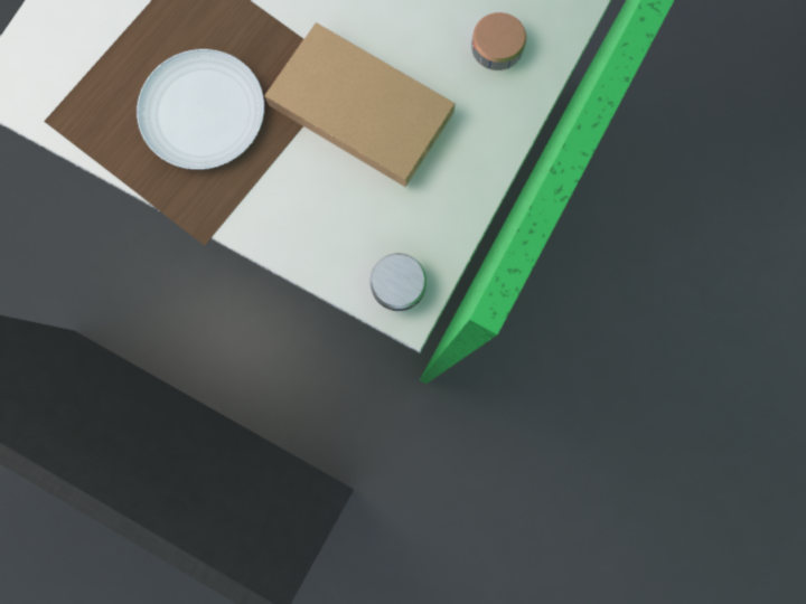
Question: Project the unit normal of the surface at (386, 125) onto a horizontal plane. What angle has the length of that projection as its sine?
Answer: 0°.

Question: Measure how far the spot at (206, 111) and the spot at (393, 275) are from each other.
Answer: 406 millimeters.

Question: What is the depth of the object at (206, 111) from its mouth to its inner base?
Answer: 15 millimeters.

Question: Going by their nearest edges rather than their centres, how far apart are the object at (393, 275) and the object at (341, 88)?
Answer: 112 millimeters.

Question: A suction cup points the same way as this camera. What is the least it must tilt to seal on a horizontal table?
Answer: 9°.

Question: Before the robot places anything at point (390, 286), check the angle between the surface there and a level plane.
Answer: 0°.

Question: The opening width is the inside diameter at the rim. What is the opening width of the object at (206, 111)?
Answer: 196 millimeters.

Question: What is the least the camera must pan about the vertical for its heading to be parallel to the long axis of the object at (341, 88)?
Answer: 57°.

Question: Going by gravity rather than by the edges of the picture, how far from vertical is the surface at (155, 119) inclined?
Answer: 76°.

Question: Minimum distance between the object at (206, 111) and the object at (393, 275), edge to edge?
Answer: 275 millimeters.

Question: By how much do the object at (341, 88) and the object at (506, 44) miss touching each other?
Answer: 92 millimeters.

